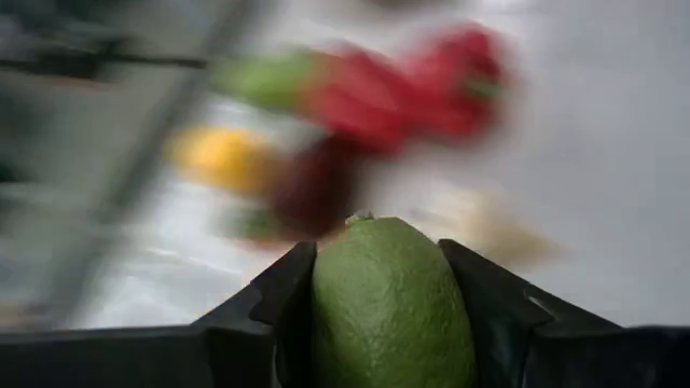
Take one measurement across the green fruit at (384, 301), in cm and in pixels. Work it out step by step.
True span ≈ 3.5 cm
Opposite edges: (313, 301), (463, 301)
Span in pixels = 463 - 313 = 150 px
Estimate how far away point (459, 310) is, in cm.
7.9
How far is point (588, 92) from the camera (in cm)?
24.7
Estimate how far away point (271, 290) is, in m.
0.073
